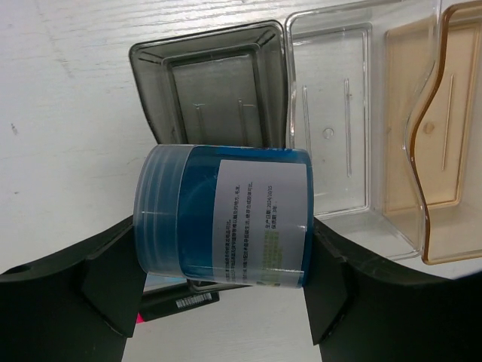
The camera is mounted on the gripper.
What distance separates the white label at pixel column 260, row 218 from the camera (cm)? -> around 10.9 centimeters
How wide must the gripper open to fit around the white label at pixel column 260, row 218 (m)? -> around 0.034 meters
